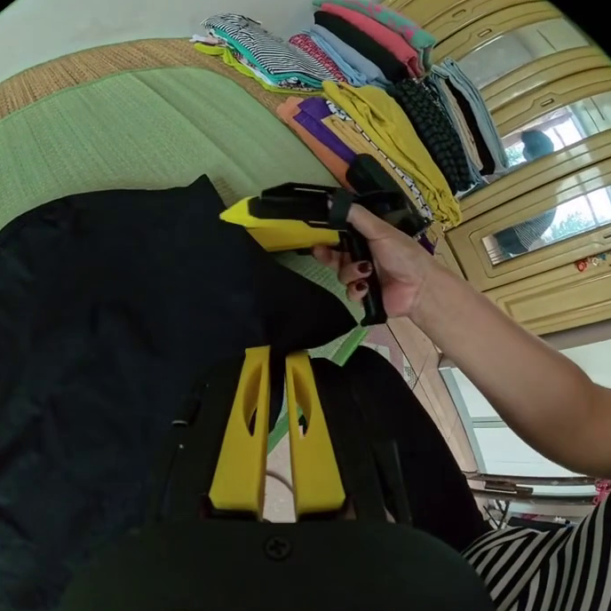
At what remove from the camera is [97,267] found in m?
0.174

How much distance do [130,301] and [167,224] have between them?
85 mm

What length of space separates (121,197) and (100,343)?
0.482ft

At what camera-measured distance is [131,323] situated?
181mm

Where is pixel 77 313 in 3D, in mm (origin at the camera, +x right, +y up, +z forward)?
(-185, 4, 153)

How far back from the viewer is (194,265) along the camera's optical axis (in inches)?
8.75

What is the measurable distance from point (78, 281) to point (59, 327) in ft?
0.142

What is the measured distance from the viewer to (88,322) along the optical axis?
0.157 m

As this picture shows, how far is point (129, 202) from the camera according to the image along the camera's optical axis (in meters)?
0.204

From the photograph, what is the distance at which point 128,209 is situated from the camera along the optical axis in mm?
202

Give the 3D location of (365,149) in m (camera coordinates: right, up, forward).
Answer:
(0.131, 0.335, 0.486)

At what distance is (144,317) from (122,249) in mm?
70

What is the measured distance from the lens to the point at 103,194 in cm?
19.1

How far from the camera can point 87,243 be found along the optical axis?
17.2 centimetres

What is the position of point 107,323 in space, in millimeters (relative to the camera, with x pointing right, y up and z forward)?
(-162, -7, 167)

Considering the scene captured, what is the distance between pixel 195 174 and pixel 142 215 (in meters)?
0.098

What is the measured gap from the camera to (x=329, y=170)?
1.445 ft

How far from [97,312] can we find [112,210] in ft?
0.340
